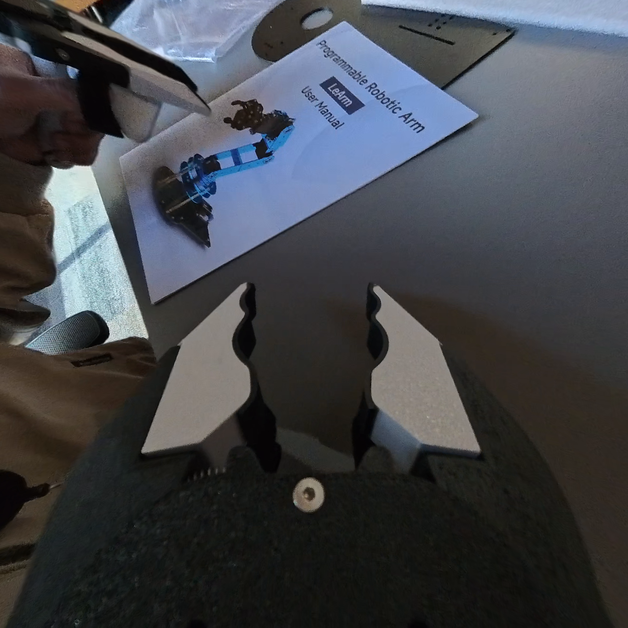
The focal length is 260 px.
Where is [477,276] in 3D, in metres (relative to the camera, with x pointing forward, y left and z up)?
(0.157, -0.097, 0.022)

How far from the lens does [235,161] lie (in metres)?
0.246

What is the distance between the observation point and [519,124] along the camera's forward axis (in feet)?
0.619

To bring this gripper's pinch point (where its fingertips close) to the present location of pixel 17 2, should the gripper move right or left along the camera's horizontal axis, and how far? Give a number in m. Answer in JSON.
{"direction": "left", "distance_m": 0.198}

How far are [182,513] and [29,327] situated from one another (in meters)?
0.418

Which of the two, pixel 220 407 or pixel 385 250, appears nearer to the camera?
pixel 220 407

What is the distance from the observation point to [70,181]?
1.781 metres

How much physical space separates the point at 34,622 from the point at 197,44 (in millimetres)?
498

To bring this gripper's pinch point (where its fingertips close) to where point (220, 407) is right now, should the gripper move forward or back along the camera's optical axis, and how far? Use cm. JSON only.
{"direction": "back", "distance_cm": 8.1}

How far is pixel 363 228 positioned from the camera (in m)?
0.187

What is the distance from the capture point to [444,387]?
0.249 feet

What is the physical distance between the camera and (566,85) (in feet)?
0.629

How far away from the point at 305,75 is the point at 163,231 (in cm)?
21.5

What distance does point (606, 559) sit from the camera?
10.4 centimetres

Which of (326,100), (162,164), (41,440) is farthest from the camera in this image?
(162,164)

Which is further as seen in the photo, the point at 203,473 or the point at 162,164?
the point at 162,164

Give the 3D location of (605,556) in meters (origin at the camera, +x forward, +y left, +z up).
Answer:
(0.104, -0.115, -0.096)

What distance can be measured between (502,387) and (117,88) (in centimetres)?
34.8

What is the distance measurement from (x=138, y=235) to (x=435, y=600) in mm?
291

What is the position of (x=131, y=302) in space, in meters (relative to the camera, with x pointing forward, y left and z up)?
(1.240, 0.858, 0.053)

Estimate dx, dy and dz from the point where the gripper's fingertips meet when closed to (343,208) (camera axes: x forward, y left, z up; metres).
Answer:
(0.045, -0.023, 0.064)

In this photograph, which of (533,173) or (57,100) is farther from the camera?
(57,100)

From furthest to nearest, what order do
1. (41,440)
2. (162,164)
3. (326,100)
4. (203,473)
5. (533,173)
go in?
(162,164), (326,100), (41,440), (533,173), (203,473)

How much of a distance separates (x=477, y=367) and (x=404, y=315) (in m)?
0.065

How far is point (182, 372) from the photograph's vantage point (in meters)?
0.081

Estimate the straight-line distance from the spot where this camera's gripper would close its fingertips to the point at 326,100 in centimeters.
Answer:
21.0

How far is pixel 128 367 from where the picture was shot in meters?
0.315
